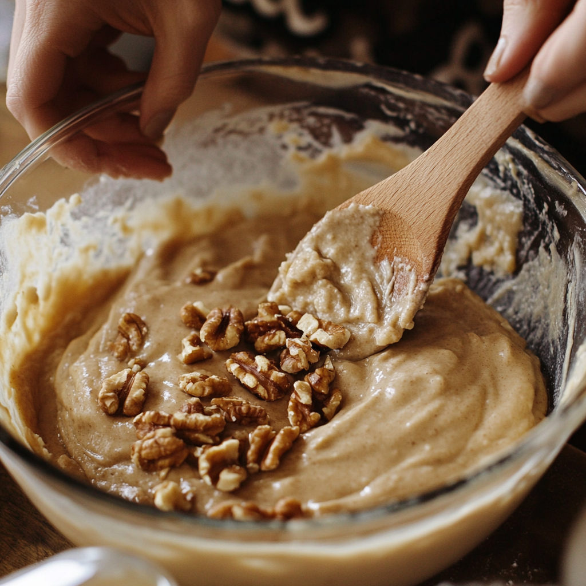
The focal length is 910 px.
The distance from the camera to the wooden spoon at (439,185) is 0.428 meters.
